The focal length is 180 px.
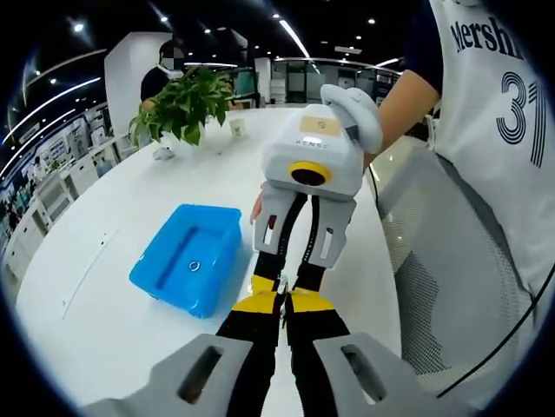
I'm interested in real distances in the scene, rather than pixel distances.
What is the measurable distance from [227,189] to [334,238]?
1.084ft

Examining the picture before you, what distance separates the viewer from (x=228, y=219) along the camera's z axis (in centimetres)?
28.7

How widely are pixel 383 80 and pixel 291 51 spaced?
303.8 centimetres

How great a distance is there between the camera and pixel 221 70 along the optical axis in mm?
4321

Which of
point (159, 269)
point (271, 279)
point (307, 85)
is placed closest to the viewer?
point (271, 279)

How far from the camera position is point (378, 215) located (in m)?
0.33

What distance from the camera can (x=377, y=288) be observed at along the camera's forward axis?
20.9 cm

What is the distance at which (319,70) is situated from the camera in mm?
4625

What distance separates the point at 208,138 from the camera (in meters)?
0.81

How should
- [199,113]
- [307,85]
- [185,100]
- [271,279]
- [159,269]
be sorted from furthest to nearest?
[307,85], [199,113], [185,100], [159,269], [271,279]

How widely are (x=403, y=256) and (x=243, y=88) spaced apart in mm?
1816

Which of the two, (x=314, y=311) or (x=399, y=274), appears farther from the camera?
(x=399, y=274)

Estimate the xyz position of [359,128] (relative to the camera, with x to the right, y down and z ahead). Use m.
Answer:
(0.055, -0.054, 0.106)

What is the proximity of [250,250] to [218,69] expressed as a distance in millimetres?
6194

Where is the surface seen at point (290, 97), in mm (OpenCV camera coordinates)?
(432, -3809, 5464)

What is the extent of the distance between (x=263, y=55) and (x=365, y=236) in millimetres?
6626

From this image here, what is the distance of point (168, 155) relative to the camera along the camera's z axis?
2.103ft

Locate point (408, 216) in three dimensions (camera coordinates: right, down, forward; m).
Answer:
(0.240, 0.015, 0.272)

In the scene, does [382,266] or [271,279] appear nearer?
[271,279]

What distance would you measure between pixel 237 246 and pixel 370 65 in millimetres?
6537

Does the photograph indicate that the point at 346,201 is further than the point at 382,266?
No

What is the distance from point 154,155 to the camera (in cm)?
65.3

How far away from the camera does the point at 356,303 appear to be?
0.20 meters
